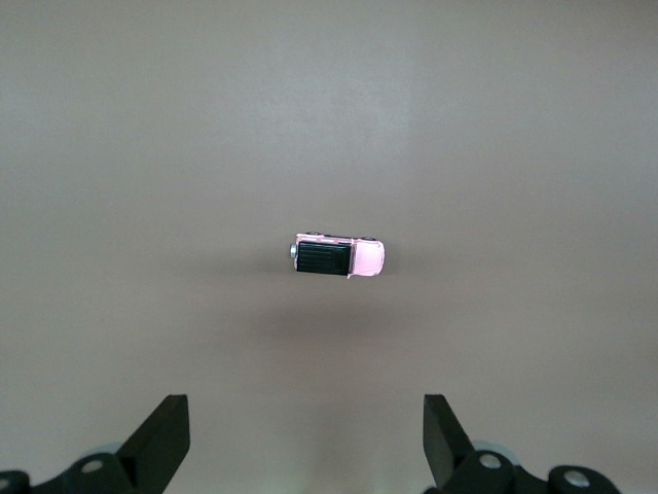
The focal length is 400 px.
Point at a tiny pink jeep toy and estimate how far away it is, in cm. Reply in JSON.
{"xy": [319, 252], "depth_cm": 53.4}
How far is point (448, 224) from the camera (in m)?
0.575
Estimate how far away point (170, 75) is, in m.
0.536
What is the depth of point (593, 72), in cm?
53.4
